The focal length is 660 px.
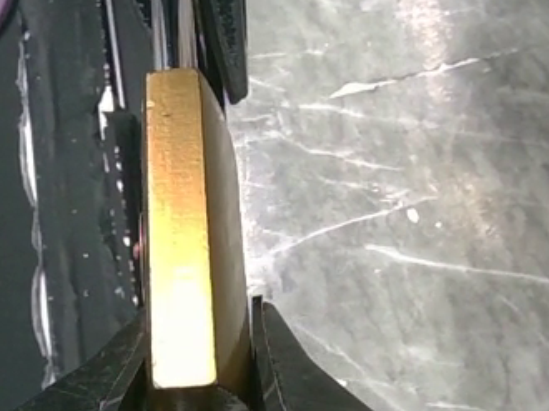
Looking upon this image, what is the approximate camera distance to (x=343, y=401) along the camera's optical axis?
0.287 feet

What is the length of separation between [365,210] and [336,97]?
74 mm

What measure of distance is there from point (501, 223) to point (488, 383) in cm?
8.8

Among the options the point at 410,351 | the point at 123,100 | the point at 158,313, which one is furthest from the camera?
the point at 123,100

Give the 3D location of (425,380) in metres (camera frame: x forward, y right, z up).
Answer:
(0.361, 0.082, -0.096)

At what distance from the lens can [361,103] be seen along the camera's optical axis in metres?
0.406

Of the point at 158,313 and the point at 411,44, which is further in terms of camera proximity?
the point at 411,44

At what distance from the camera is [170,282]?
0.093 meters

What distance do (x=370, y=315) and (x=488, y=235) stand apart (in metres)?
0.079

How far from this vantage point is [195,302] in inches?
3.60

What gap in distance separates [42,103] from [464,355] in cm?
31.8

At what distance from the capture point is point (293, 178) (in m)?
0.403

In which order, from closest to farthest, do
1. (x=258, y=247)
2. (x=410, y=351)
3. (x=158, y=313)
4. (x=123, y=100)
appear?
(x=158, y=313) < (x=410, y=351) < (x=258, y=247) < (x=123, y=100)

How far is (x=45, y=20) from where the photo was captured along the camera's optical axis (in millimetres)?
465

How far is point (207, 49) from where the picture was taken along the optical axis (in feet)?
0.495

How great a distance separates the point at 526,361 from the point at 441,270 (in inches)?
2.56

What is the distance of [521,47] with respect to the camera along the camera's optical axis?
395 millimetres

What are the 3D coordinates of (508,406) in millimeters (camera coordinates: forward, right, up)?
(350, 124, -107)

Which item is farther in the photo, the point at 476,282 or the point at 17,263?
the point at 17,263

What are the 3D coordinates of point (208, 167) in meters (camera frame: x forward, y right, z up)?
(0.103, -0.010, 0.006)

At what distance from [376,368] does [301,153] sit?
135 mm

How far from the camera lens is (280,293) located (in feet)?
1.274

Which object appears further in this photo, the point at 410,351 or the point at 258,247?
the point at 258,247
